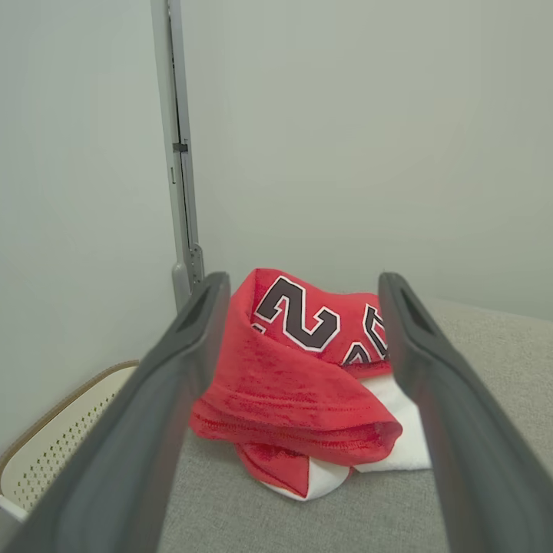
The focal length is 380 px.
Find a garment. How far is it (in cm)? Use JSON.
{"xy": [308, 425], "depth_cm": 25.1}
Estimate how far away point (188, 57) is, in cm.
79.0
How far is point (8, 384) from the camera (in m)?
0.522
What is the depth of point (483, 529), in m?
0.052
